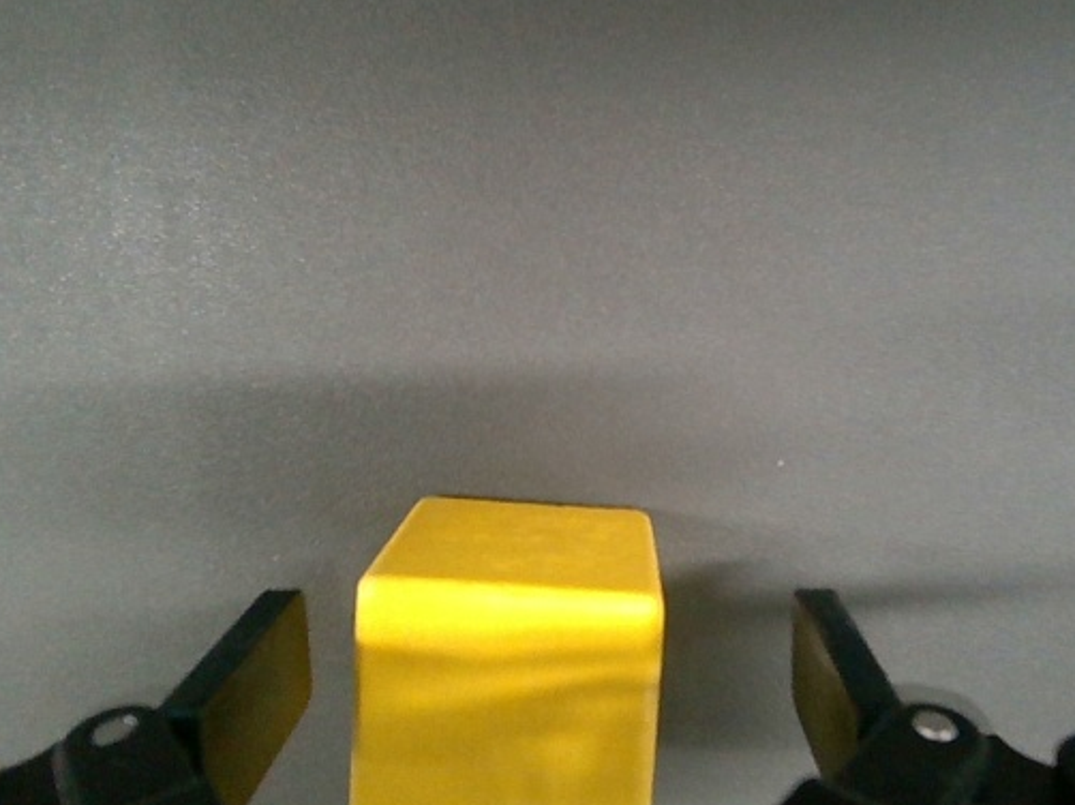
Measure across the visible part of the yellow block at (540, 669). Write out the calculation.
True size ~ 4.6 cm
Edge pixels: (359, 665), (659, 673)
Size in pixels = sqrt((659 - 359)**2 + (673 - 665)**2) = 300 px
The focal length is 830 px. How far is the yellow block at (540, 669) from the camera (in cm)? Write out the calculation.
Depth = focal length * true size / size in pixels = 830 * 4.6 / 300 = 12.7 cm
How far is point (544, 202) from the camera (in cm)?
17.2
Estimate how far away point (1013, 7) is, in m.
0.169
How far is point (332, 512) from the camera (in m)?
0.176
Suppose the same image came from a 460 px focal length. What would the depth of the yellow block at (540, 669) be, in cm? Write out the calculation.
Depth = focal length * true size / size in pixels = 460 * 4.6 / 300 = 7.1 cm
